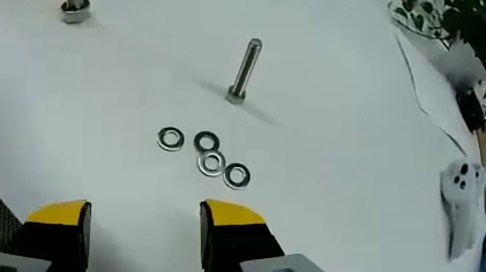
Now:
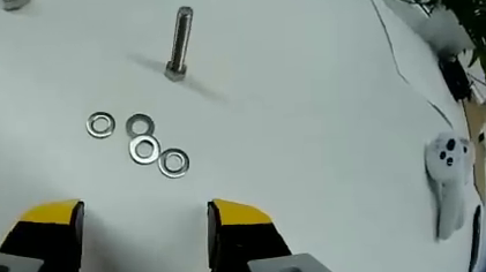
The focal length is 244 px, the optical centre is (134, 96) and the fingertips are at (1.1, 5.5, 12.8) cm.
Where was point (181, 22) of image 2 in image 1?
[251, 52]
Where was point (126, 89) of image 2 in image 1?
[191, 108]
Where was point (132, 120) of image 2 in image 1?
[199, 136]
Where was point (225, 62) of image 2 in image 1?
[276, 90]
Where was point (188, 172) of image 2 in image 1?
[248, 185]
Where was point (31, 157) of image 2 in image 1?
[100, 165]
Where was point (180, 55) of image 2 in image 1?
[243, 82]
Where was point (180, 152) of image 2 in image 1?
[242, 167]
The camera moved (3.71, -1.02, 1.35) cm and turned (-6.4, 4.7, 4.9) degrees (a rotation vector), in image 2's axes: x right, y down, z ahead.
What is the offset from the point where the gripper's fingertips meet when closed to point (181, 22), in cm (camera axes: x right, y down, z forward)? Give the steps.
Same point in image 1: (251, 52)
Lens distortion: too large to triangulate
Estimated depth ≈ 14.5 cm
Right of the camera ≈ 3.0 cm
Down from the camera ≈ -4.6 cm
From the fingertips = (right, down, depth) - fingertips = (3.0, -4.6, 14.5) - (1.1, 5.5, 12.8) = (1.9, -10.1, 1.7) cm
If I closed now, would that point be between the fingertips? no
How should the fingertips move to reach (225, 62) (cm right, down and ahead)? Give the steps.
Same point in image 1: (276, 90)
Lens distortion: too large to triangulate
Estimated depth ≈ 19.6 cm
Right of the camera ≈ 7.8 cm
Down from the camera ≈ -2.9 cm
From the fingertips = (right, down, depth) - fingertips = (7.8, -2.9, 19.6) - (1.1, 5.5, 12.8) = (6.7, -8.4, 6.8) cm
If I closed now, would that point be between the fingertips? no
